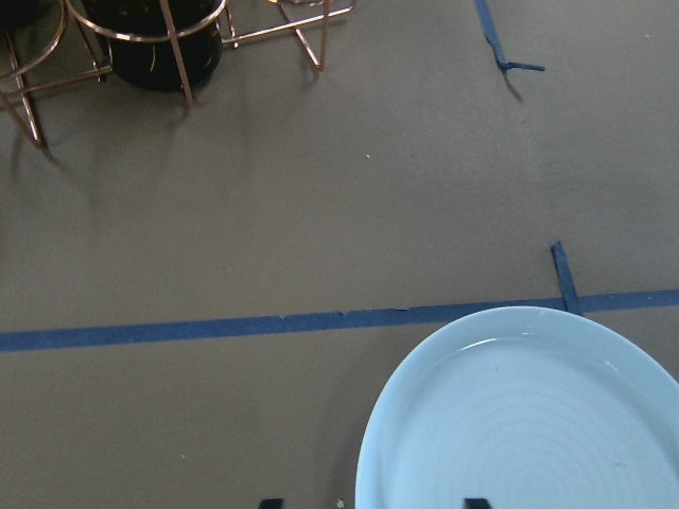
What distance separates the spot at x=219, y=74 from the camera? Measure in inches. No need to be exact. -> 13 inches
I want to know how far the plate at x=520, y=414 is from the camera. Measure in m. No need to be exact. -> 0.26 metres
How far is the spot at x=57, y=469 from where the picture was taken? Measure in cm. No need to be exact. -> 23 centimetres
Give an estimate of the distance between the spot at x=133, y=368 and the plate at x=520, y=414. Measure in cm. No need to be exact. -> 20 centimetres
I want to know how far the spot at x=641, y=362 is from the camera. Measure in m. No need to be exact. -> 0.26 metres
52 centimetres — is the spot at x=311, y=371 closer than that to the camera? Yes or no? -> Yes
